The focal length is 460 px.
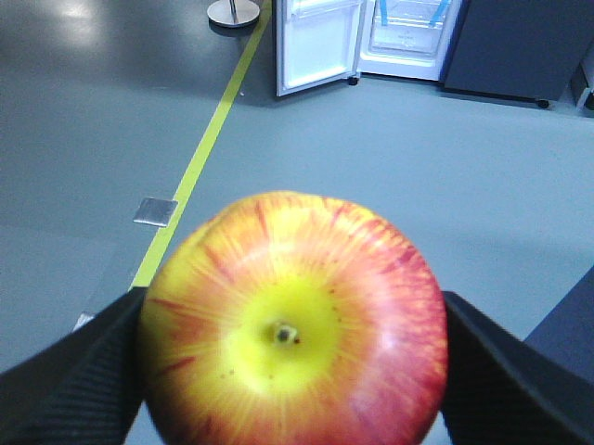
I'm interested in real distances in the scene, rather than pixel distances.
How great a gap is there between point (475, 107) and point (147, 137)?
138.0 centimetres

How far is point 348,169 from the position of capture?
172.4 centimetres

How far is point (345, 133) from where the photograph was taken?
185.6cm

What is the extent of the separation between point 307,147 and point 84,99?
0.997 metres

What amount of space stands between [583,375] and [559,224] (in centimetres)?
96.9

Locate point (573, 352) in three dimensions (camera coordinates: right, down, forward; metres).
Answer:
(0.462, 0.241, 0.768)

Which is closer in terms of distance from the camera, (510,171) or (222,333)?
(222,333)

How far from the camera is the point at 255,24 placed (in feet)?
7.902

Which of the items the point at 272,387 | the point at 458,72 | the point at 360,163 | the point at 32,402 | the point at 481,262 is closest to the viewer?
the point at 32,402

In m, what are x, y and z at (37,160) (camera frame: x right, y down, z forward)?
(-0.967, -0.178, 1.736)

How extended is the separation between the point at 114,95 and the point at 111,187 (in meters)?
0.560

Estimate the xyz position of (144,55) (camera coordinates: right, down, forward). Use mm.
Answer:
(-725, -738, 2217)

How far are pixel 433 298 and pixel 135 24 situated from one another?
2647mm

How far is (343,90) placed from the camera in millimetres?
2045

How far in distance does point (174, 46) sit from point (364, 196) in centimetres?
129.1

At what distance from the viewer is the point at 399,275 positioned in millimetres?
103

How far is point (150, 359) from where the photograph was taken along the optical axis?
0.330 ft

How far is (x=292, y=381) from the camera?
0.094 meters

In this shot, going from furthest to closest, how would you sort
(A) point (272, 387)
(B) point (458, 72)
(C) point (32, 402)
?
(B) point (458, 72), (A) point (272, 387), (C) point (32, 402)

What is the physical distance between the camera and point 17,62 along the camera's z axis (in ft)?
7.114

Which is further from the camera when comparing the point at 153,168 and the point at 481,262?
the point at 153,168

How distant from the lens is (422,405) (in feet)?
0.312

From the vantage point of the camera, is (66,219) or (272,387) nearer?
(272,387)
